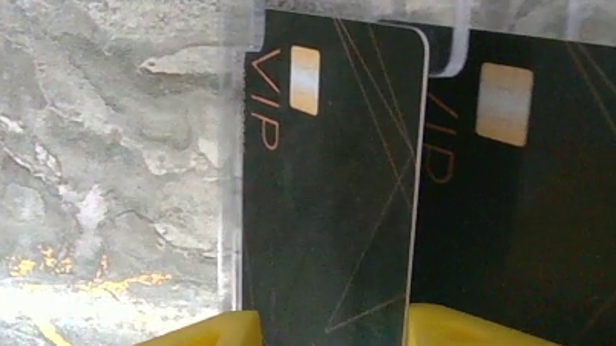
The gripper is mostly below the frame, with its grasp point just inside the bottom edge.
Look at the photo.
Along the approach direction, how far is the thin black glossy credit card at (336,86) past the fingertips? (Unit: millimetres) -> That'd be 17 mm.
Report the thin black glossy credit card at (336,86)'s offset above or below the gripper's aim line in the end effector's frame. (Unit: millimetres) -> Shift 35 mm up.
